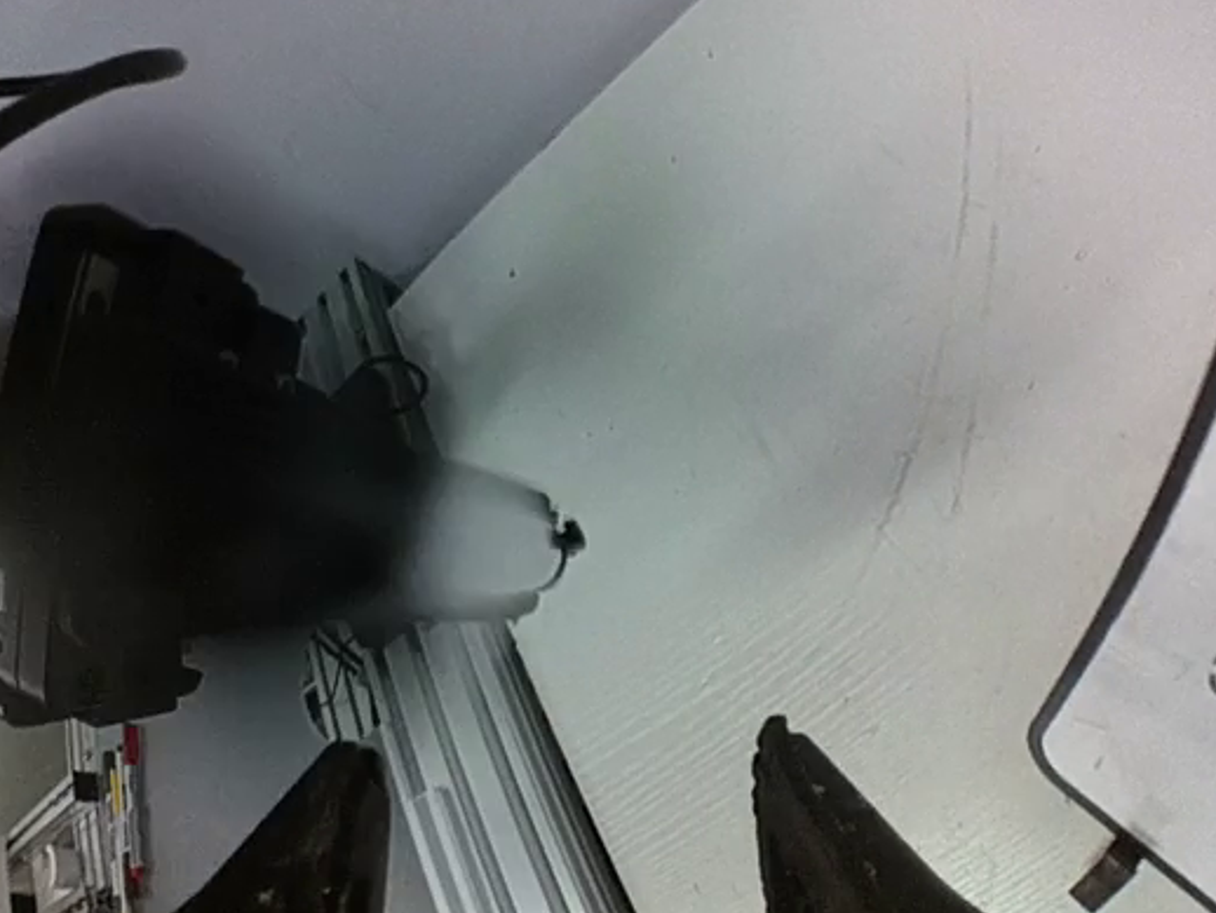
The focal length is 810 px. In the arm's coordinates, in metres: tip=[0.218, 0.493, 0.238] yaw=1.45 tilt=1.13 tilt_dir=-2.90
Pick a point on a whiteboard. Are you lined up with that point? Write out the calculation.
Whiteboard: at (1181, 724)
Where the gripper would land, going straight down: (948, 775)
Offset right in the picture ≈ 0.084 m
Offset up in the picture ≈ -0.002 m
Picture right, in the arm's axes = (cos(yaw), sin(yaw)) = (cos(1.45), sin(1.45)) = (0.121, 0.993)
Picture up, in the arm's axes = (-sin(yaw), cos(yaw)) = (-0.993, 0.121)
Move = offset right × picture right + offset up × picture up = 0.084 × (0.121, 0.993) + (-0.002) × (-0.993, 0.121) = (0.012, 0.083) m
Goal = tip + move = (0.218, 0.493) + (0.012, 0.083) = (0.230, 0.576) m
Length of the move = √(0.012² + 0.083²) = 0.084 m
Lined up (within 0.02 m)? 0.084 ≥ 0.02, so no
